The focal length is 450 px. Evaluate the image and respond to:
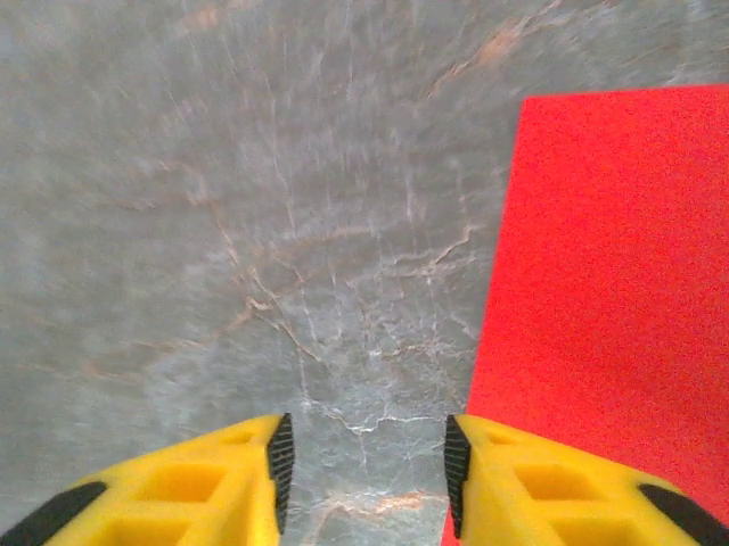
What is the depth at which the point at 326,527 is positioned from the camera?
0.18m

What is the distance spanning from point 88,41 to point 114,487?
0.32 metres

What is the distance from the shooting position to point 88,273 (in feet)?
0.86

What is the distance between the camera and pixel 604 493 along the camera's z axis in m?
0.06

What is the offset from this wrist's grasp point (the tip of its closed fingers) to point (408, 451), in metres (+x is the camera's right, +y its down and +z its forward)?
(0.015, 0.035, 0.078)

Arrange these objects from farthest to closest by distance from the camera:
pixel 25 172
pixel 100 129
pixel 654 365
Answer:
1. pixel 25 172
2. pixel 100 129
3. pixel 654 365

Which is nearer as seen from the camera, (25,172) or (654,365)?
(654,365)

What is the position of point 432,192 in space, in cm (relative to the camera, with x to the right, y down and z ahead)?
(2.5, -3.0, 17.7)

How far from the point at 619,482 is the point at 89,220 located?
296 millimetres

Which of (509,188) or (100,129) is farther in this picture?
(100,129)

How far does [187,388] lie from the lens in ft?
0.73

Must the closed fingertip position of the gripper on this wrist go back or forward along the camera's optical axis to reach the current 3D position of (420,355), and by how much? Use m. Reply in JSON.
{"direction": "forward", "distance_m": 0.079}

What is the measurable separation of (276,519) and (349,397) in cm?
10.3

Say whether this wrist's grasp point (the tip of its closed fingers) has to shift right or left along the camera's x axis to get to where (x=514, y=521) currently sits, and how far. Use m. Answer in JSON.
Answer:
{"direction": "right", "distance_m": 0.018}

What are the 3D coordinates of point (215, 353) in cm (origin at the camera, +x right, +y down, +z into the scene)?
(-7.4, 4.1, 21.6)

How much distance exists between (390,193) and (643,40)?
0.10 m

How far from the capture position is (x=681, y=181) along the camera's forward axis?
141 mm

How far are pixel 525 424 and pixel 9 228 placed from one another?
349mm

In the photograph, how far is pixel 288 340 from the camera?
0.20 metres

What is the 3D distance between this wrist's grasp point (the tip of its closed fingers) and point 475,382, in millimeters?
80

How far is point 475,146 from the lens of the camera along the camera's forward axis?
0.562ft

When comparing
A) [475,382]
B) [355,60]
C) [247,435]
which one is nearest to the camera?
[247,435]

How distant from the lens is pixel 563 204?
0.16m

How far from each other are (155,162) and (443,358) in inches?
7.56

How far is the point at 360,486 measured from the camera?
0.18 meters

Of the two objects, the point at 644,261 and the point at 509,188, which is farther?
the point at 509,188

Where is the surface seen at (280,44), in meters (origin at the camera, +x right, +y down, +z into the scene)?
(-0.043, -0.110, 0.217)
